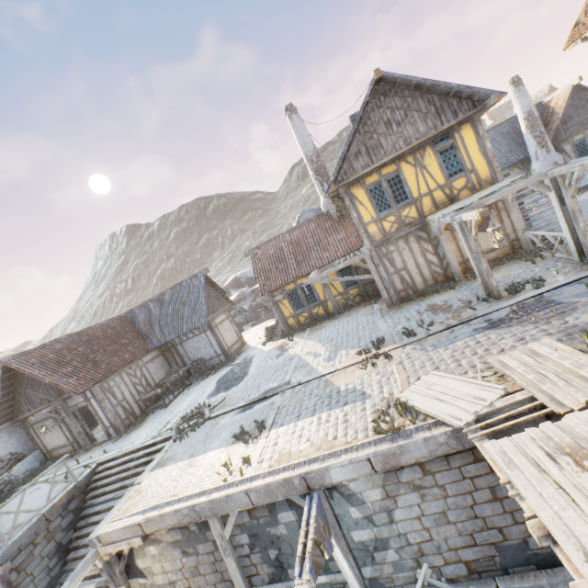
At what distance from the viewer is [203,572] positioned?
7219mm

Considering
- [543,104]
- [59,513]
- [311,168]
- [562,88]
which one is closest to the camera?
[59,513]

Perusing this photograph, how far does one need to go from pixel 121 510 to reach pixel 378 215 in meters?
13.7

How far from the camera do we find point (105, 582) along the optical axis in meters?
7.56

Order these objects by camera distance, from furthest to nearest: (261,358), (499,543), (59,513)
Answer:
(261,358) > (59,513) > (499,543)

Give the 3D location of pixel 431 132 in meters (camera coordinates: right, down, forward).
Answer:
(5.43, -6.37, 11.62)

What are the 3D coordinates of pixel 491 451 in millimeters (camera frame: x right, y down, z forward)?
(2923, 2326, 4340)

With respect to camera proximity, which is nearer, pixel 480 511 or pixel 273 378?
pixel 480 511

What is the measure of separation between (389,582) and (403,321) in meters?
7.65

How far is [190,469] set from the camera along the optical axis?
340 inches

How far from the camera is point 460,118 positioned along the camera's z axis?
11.3m

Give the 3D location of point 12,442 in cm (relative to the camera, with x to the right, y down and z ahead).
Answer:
(-1512, 796, 1578)

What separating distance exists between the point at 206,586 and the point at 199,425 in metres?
4.66

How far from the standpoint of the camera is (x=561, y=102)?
1931 cm

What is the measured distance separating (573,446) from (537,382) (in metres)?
1.52

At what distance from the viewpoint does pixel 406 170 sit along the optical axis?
1232cm

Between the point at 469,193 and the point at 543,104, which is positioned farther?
the point at 543,104

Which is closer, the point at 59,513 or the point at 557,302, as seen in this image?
the point at 557,302

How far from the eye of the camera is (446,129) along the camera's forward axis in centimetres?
1153

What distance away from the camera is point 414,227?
41.7 ft

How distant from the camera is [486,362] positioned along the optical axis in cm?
667

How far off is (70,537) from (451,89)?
21.9m

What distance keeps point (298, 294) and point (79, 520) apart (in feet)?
45.0
